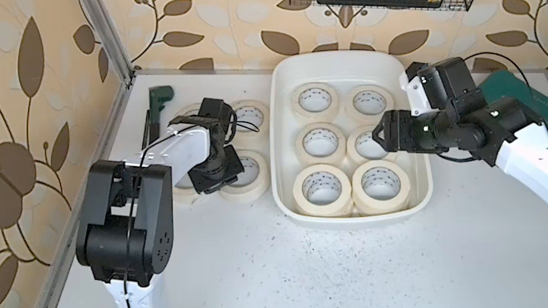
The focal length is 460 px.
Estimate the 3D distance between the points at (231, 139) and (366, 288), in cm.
38.1
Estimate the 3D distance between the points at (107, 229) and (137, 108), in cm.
70.7
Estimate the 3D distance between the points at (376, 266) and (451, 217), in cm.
20.0
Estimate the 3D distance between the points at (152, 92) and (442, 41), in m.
0.764
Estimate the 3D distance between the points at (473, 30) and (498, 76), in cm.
13.4
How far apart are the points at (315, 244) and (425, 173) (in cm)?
26.5
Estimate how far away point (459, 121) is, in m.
0.614
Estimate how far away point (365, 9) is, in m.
1.119
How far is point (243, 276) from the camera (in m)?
0.889
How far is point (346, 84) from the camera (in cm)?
117.9
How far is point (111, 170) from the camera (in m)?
0.538
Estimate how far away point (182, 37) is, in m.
1.182
